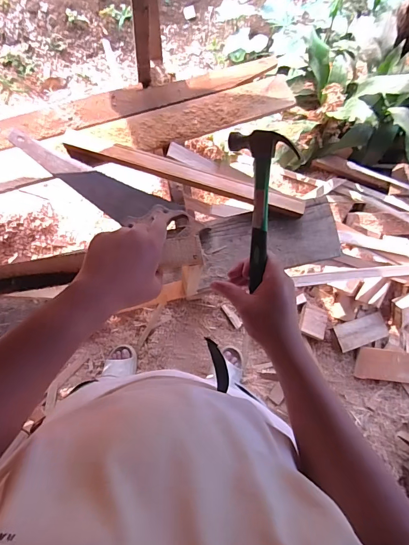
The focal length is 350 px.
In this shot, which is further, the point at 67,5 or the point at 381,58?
the point at 67,5

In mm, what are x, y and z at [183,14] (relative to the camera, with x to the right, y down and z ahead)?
(-135, -1657, 2277)

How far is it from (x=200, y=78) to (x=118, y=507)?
0.935 meters

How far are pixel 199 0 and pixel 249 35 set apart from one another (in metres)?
0.480

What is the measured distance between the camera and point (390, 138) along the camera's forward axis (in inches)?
53.94

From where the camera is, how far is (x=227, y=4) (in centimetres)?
233.0

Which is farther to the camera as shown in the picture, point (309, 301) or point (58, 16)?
point (58, 16)

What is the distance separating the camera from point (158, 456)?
11.32 inches

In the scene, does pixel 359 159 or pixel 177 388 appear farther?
pixel 359 159

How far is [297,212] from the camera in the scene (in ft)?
2.762

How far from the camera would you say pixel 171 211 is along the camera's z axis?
81.2 cm

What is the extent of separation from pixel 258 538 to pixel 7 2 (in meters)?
2.714

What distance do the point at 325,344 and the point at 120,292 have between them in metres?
1.159

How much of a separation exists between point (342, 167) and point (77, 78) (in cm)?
171.3

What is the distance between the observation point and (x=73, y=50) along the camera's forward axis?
2124 millimetres

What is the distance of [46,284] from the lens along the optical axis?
1.556 ft

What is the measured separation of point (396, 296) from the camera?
145.0 centimetres

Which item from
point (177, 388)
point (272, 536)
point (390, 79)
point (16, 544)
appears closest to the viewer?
point (16, 544)

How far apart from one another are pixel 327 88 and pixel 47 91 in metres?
1.625

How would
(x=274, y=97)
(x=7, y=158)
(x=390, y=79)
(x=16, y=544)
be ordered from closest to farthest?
(x=16, y=544), (x=7, y=158), (x=274, y=97), (x=390, y=79)

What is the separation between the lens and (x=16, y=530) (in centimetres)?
20.3

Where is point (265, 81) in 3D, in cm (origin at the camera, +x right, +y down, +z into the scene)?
(16.1, -49.8, 92.6)

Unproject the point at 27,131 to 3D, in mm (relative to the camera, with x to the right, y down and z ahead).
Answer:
(-422, -334, 842)
